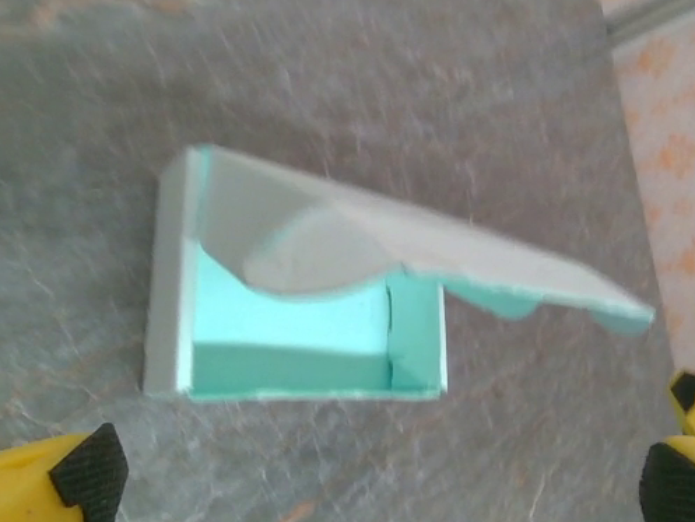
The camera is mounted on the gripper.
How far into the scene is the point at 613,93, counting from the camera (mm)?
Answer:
677 millimeters.
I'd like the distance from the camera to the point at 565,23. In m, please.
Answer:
0.624 meters.
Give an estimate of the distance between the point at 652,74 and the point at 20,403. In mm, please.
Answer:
801 millimeters.
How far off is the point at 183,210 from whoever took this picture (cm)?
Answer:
22.6 centimeters.
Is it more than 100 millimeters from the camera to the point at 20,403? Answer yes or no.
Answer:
Yes.
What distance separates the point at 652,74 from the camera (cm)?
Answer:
72.1 centimeters.
